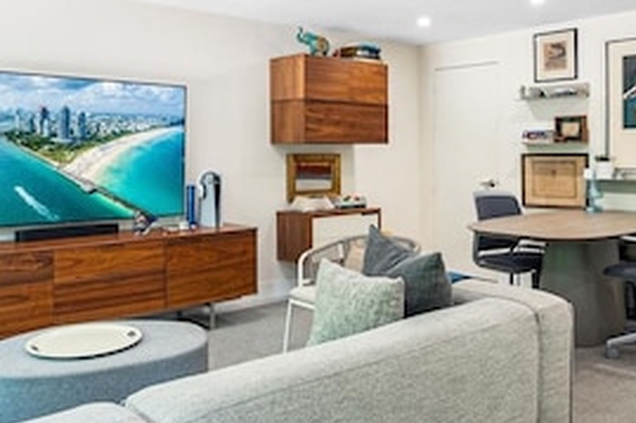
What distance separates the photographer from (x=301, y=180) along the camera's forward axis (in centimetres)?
564

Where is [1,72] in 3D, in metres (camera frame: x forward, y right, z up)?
(3.94, -1.93, 0.87)

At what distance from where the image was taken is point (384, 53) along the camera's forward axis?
20.3 ft

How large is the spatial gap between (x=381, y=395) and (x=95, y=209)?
3.16 m

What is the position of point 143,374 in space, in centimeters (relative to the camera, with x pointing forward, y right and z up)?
(243, -63, -58)

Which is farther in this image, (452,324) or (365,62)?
(365,62)

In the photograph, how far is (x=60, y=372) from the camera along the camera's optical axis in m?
2.32

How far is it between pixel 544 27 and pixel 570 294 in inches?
99.8

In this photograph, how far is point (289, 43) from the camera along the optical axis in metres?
5.43

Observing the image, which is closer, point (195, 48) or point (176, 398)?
point (176, 398)

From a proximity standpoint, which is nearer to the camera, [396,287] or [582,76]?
[396,287]

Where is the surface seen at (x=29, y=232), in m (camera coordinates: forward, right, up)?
(4.15, -1.81, -0.11)

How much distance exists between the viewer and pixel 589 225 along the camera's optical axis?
13.5 feet

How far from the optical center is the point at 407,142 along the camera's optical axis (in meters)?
6.50

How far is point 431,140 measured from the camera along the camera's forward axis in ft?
21.3

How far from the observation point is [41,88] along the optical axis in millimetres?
4086

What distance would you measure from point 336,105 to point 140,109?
163 cm

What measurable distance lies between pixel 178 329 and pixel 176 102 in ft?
7.47

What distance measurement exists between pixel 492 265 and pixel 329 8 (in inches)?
88.9

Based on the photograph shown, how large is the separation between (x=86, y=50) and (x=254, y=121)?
4.75ft

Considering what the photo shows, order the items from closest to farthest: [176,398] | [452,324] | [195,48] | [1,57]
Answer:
[176,398], [452,324], [1,57], [195,48]

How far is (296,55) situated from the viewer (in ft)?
17.1

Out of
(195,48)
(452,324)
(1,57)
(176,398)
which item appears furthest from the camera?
(195,48)
